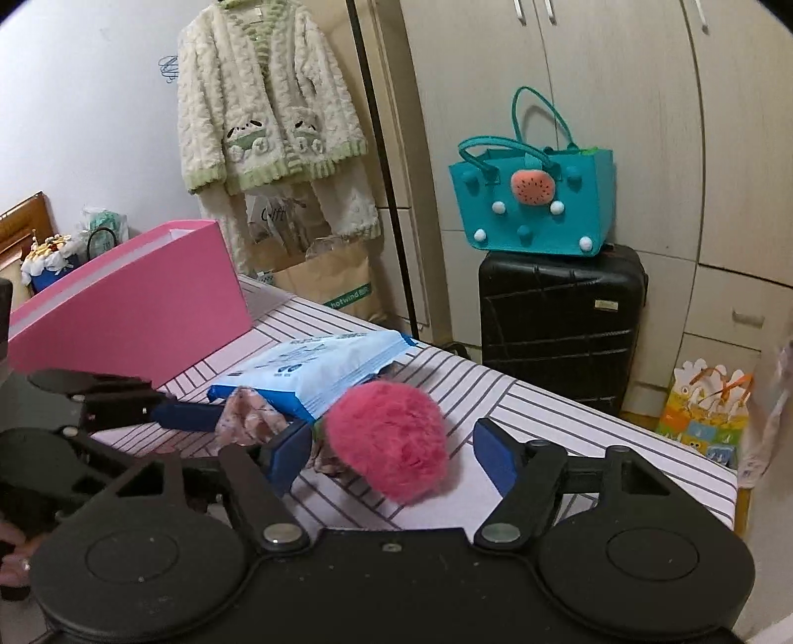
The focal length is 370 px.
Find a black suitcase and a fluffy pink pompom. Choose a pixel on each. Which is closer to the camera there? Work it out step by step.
Black suitcase: at (560, 321), depth ≈ 67.5 cm
Fluffy pink pompom: at (389, 447), depth ≈ 14.4 cm
Compare the depths: 14.4 < 67.5
Closer: fluffy pink pompom
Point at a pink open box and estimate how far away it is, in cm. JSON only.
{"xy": [134, 307], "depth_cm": 24.4}
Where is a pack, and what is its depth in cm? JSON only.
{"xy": [322, 367], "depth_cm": 17.8}
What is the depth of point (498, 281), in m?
0.718
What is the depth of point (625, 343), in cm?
61.9
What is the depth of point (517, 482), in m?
0.075
